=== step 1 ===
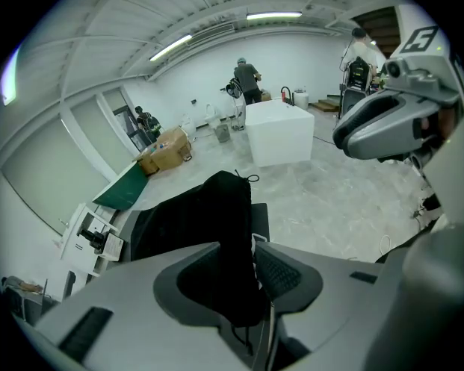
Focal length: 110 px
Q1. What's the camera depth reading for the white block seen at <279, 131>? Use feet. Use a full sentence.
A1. Relative to the camera, the white block seen at <279, 131> sits at a depth of 3.6 ft.

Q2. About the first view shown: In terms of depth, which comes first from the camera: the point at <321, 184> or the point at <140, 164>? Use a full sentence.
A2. Of the point at <321, 184> and the point at <140, 164>, the lower depth value goes to the point at <321, 184>.

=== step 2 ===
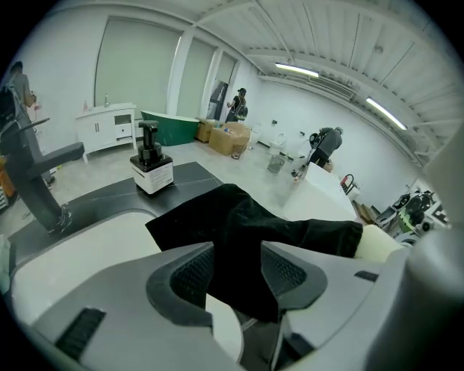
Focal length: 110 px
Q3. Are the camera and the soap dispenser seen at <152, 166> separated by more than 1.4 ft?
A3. Nope.

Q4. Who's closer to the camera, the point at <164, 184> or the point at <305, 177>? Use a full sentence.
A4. Of the point at <164, 184> and the point at <305, 177>, the camera is closer to the point at <164, 184>.

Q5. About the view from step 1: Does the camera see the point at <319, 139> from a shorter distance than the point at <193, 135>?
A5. Yep.

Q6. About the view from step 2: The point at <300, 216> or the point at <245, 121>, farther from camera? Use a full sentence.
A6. Of the point at <300, 216> and the point at <245, 121>, the camera is farther from the point at <245, 121>.

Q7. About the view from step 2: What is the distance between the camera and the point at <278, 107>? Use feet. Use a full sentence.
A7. The point at <278, 107> is at a depth of 11.2 ft.

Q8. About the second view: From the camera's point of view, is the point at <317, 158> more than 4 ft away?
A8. Yep.

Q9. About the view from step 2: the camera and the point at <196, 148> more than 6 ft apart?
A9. Yep.

